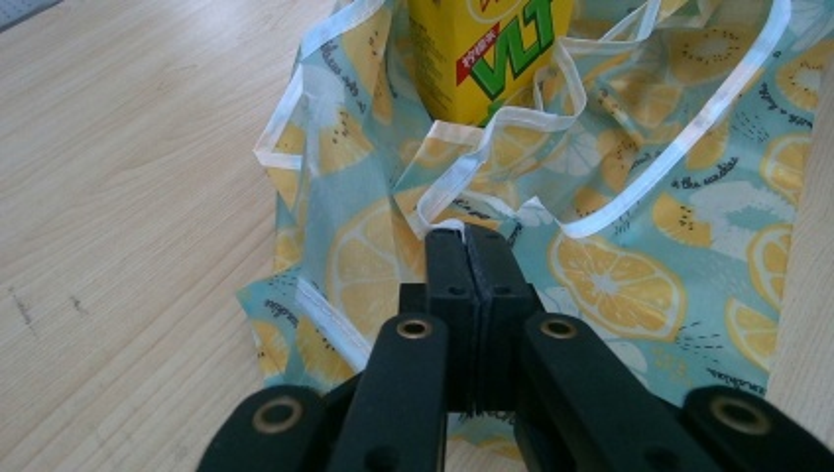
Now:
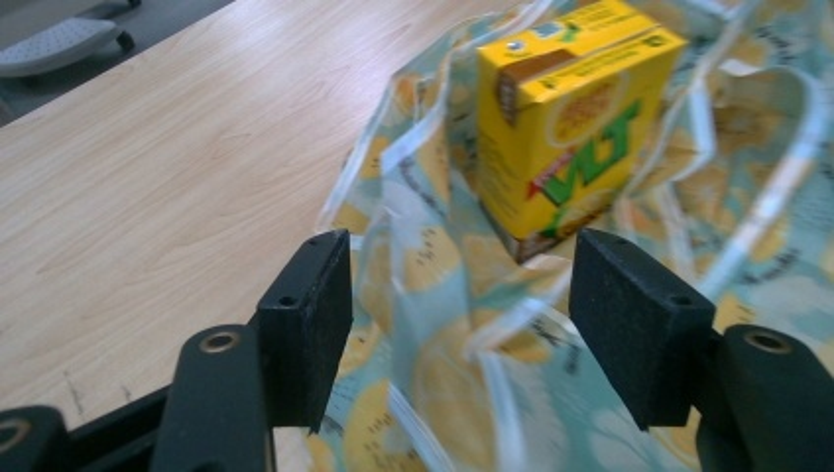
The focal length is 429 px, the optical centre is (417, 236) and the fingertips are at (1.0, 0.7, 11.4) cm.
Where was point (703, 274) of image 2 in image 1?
[640, 171]
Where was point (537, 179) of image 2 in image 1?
[466, 60]
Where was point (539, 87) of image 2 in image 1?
out of view
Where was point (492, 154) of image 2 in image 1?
[425, 43]
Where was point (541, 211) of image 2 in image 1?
[477, 104]
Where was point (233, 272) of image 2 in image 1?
[181, 188]
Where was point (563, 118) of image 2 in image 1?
out of view
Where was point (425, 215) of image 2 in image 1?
[345, 97]
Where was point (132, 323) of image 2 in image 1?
[79, 240]
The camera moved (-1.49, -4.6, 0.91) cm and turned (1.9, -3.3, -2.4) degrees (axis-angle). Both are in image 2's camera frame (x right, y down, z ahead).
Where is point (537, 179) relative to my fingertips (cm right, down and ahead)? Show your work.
In image 1: (466, 60)
Lens distortion: small
With the camera's turn undone = (466, 60) rotated by (-1.9, 3.3, 2.4) degrees = (497, 78)
Shift in y = 78 − 179 = -101 px
Pixels from centre = 78 − 236 = -158 px
Depth = (focal length × move down − pixels from centre × move ahead) / shift = (429 × (-4.6) − (-158) × 0.91) / (-101) = (-1973.4 − (-143.78)) / (-101) = -1829.62 / (-101) = 18.1 cm
Right of the camera = (x − centre x) × depth / focal length = (537 − 417) × 18.1 / 429 = 5.1 cm
Down from the camera = (y − centre y) × depth / focal length = (179 − 236) × 18.1 / 429 = -2.4 cm
Offset = (right, down, depth) − fingertips = (5.1, -2.4, 18.1) − (1.0, 0.7, 11.4) = (4.1, -3.1, 6.7) cm
Between the fingers? no
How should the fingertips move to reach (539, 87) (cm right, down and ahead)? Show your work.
In image 1: out of view, so can't triangulate
Estimated depth ≈ 14.5 cm
Right of the camera = (x − centre x) × depth / focal length = (539 − 417) × 14.5 / 429 = 4.1 cm
Down from the camera = (y − centre y) × depth / focal length = (87 − 236) × 14.5 / 429 = -5.0 cm
Offset = (right, down, depth) − fingertips = (4.1, -5.0, 14.5) − (1.0, 0.7, 11.4) = (3.1, -5.7, 3.1) cm
Between the fingers? no
